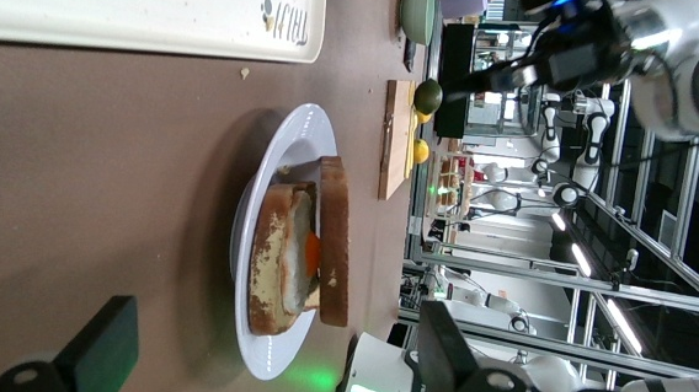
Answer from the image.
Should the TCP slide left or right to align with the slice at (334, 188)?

right

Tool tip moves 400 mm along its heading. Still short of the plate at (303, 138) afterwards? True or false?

False

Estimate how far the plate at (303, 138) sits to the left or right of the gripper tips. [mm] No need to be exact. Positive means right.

5

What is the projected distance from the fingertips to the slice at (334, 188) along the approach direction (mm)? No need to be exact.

160

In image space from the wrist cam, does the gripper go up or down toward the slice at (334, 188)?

up

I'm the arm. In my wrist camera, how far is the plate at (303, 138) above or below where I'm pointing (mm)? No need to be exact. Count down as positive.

-47

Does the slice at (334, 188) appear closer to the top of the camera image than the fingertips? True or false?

True

